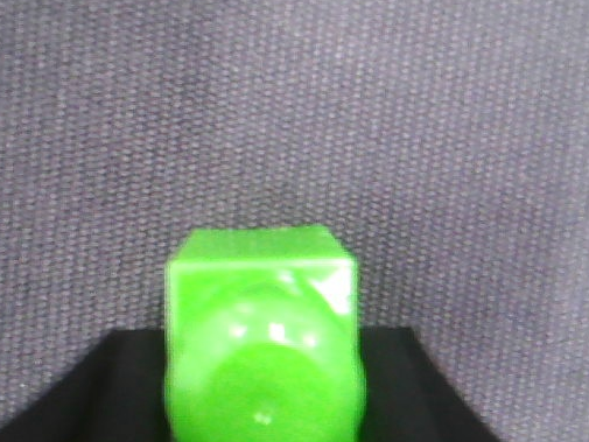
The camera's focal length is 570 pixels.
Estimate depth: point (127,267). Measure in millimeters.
132 mm
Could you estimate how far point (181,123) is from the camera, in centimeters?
13.2 cm
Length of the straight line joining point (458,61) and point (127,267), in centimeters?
9.0 cm
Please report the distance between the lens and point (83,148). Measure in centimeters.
12.9 cm
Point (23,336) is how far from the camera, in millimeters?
131 mm
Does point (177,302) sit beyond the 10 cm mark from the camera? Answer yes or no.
No
